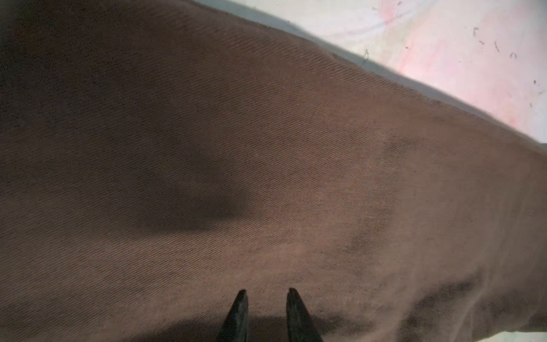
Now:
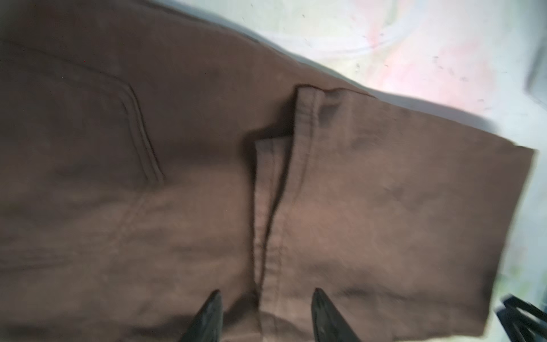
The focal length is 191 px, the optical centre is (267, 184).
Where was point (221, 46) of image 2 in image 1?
[157, 43]
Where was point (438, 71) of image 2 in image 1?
[479, 48]
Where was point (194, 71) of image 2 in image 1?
[119, 85]
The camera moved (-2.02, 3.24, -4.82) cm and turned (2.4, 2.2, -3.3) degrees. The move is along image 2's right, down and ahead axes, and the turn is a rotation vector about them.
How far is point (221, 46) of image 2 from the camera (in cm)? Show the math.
Match in image 1: (157, 43)
Lens distortion: small, but non-square pixels can throw off triangulation
Estimated depth ≈ 14.5 cm
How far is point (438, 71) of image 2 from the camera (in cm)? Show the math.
Match in image 1: (479, 48)
Lens distortion: small, but non-square pixels can throw off triangulation
Estimated depth ≈ 22.3 cm
